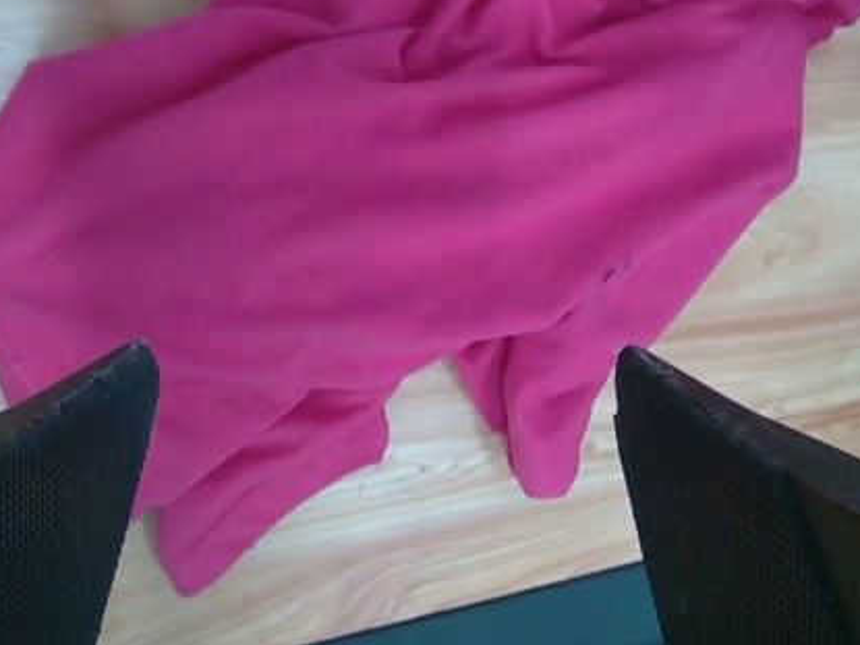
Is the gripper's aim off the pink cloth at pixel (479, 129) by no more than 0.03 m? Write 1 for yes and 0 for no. 0
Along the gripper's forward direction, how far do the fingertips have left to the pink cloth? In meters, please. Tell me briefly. Around 0.138 m to go.
